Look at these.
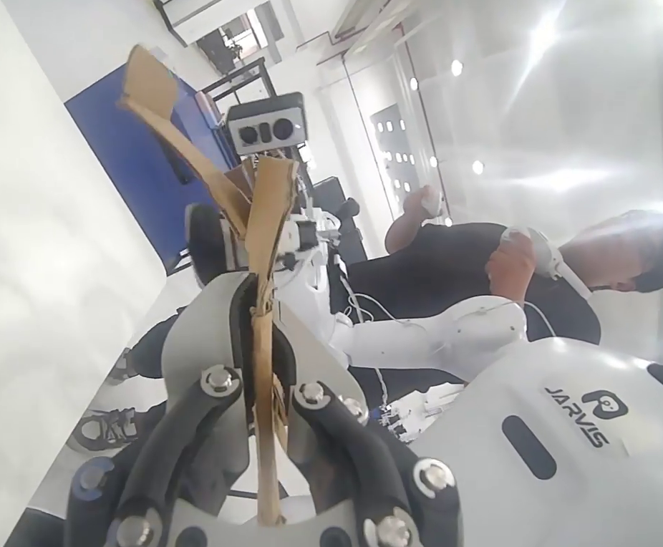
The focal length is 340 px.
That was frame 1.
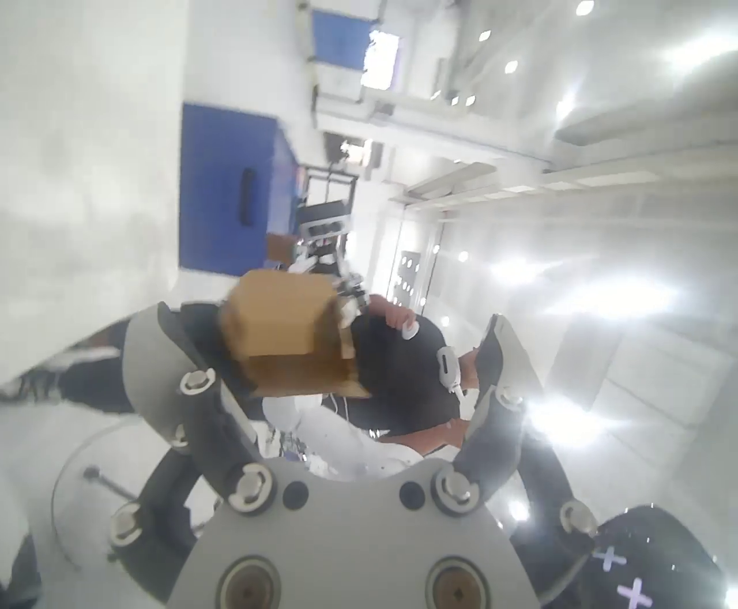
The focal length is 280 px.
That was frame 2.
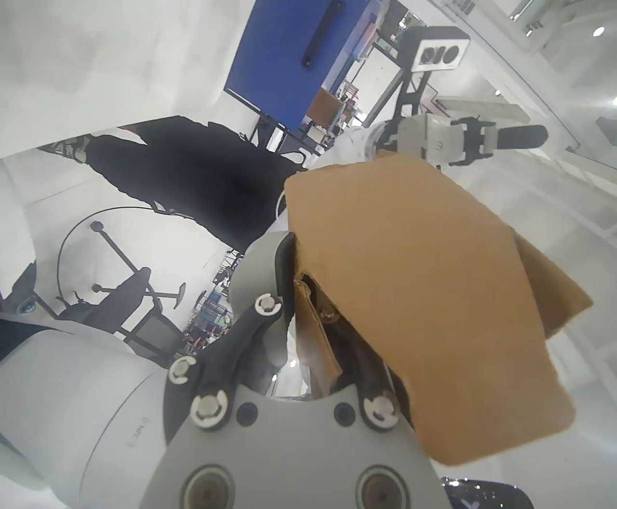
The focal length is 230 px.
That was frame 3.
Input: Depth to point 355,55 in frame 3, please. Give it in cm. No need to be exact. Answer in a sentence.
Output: That's 88 cm.
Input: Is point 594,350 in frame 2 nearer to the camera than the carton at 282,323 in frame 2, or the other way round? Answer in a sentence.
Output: The carton at 282,323 in frame 2 is closer.
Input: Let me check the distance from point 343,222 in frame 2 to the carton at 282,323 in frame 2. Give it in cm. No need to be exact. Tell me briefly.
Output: 21 cm
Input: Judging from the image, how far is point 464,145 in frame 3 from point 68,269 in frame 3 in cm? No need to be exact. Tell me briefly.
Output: ~189 cm
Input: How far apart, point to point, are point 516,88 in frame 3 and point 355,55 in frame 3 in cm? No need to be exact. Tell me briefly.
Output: approx 560 cm
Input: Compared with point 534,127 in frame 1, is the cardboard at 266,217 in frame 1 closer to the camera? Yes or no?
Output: Yes
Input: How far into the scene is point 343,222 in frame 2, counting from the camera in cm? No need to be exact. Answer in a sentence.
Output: It's about 35 cm away.
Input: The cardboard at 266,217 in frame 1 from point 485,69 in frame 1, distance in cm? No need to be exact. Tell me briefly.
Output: Looks like 708 cm.
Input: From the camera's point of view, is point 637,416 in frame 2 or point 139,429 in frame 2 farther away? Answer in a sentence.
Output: The more distant is point 637,416 in frame 2.
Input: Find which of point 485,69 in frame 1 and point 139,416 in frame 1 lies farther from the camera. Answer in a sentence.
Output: The more distant is point 485,69 in frame 1.
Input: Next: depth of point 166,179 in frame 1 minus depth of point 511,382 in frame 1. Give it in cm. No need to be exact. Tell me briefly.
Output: Around 33 cm deeper.
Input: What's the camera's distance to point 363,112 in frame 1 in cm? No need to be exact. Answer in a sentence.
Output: The depth is 735 cm.
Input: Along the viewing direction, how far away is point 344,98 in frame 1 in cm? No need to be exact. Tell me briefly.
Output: 725 cm or so.
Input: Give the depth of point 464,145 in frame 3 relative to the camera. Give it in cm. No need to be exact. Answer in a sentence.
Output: I'd say 23 cm.
